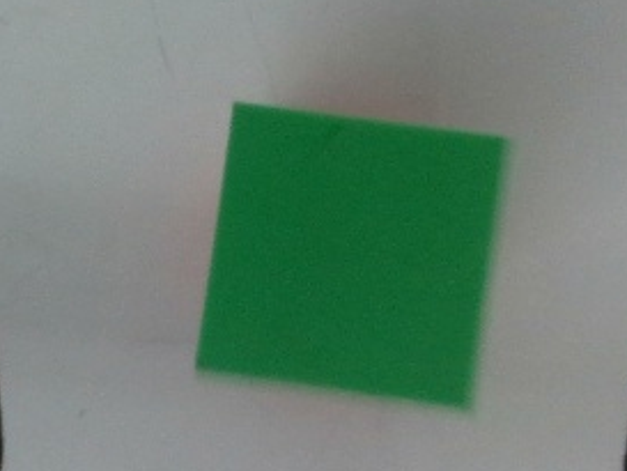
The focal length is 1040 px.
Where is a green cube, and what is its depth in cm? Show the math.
Position in the image: (347, 286)
Opposite edges: (217, 234), (485, 273)
Apparent size = √((485 − 217)² + (273 − 234)²) = 271 px
Real size ≈ 4.4 cm
Distance from the camera = focal length × real size ÷ apparent size = 1040 × 4.4 ÷ 271 = 16.9 cm
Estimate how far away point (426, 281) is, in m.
0.17
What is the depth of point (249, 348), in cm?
16.9
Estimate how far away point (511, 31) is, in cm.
27.2
